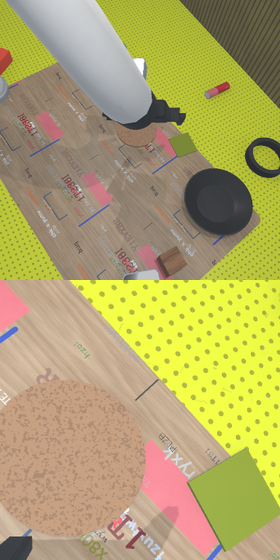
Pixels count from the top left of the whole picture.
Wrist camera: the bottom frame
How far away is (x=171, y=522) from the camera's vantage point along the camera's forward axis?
9.69 inches

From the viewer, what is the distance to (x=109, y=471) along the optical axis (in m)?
0.240

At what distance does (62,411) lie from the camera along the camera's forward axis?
0.793 ft

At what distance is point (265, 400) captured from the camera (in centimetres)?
29.2

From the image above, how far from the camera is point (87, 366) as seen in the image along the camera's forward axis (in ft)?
0.849

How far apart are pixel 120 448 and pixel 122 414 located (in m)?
0.023

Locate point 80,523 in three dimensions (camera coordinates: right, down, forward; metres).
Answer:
(-0.036, 0.063, 0.226)

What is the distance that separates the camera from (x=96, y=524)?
0.750 ft

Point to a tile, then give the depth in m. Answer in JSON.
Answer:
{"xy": [235, 499], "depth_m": 0.260}

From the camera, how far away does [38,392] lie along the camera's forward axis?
241 millimetres

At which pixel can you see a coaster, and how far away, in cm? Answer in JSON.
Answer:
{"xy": [65, 458], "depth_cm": 23.4}

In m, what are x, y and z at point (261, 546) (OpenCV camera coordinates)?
(0.085, 0.088, 0.260)

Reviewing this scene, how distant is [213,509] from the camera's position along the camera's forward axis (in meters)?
0.254
